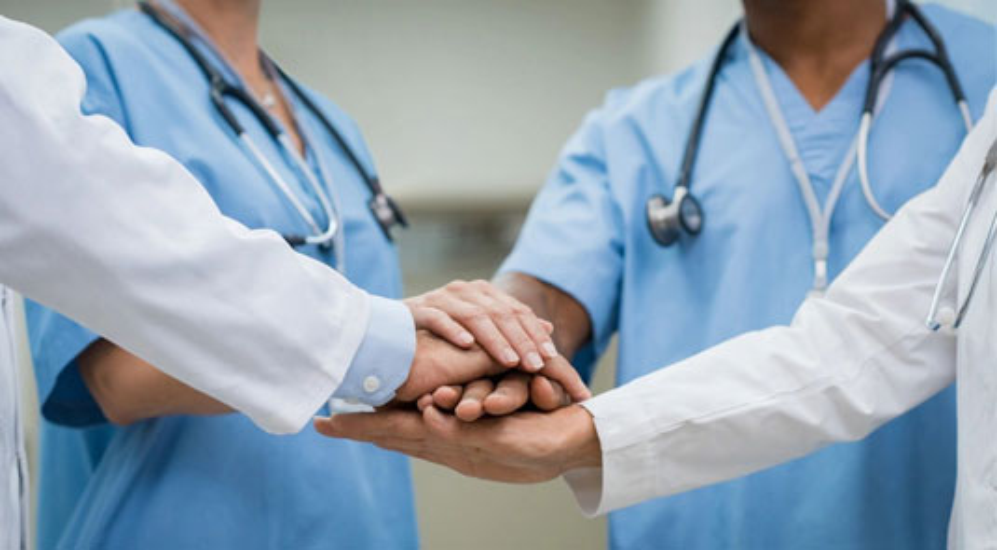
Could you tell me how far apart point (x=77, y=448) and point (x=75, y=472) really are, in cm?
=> 2.1cm
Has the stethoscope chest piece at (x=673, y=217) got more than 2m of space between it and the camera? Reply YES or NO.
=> NO
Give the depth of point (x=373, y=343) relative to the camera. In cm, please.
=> 115.2cm
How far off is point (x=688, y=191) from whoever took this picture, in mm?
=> 1414mm
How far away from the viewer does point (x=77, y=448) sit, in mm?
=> 1395mm
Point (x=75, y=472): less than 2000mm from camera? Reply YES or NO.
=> YES
